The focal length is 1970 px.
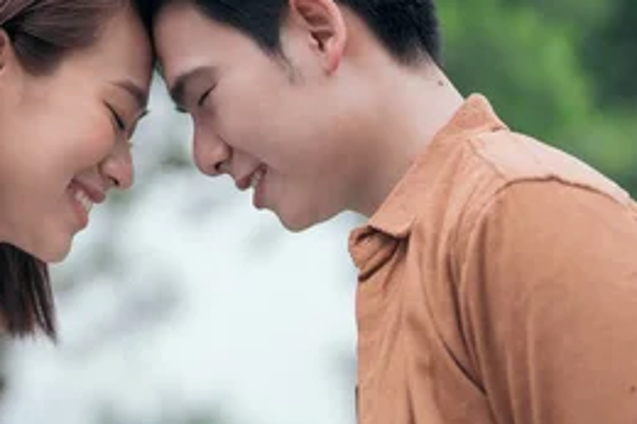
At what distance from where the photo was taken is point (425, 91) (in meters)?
2.52

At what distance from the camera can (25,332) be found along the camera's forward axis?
3064mm

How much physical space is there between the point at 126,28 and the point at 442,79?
456 millimetres

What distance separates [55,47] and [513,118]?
43.6 feet

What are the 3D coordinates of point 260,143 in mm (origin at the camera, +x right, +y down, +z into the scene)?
(-75, -90, 2570)

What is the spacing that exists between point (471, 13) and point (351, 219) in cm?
209

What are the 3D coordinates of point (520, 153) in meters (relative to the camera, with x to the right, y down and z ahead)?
(0.22, -0.07, 2.20)

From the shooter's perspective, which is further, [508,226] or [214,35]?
[214,35]

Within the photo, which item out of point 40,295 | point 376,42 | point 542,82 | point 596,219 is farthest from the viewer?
point 542,82

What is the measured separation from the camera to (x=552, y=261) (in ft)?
6.79

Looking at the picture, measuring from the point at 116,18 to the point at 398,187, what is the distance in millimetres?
539

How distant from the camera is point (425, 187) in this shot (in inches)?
92.1

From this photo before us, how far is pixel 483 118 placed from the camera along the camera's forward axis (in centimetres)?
245

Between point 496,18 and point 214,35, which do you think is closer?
point 214,35

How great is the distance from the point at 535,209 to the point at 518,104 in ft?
45.6

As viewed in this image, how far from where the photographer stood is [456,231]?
2.16 metres

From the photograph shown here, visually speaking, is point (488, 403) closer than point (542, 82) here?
Yes

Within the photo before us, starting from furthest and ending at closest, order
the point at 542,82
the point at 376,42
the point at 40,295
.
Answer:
the point at 542,82 > the point at 40,295 > the point at 376,42

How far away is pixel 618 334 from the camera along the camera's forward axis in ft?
6.74

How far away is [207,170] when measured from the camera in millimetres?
2724

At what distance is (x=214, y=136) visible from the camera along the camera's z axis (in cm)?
263

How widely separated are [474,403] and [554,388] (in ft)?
0.37

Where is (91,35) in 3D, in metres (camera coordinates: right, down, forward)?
(-0.31, -0.24, 2.66)
